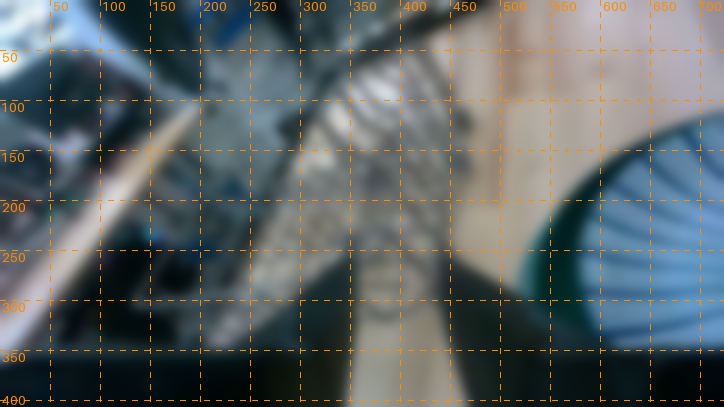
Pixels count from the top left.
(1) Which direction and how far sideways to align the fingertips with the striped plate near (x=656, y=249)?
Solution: right: 0.161 m
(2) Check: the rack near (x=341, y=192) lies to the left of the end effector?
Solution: yes
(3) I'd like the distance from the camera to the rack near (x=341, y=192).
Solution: 0.525 m
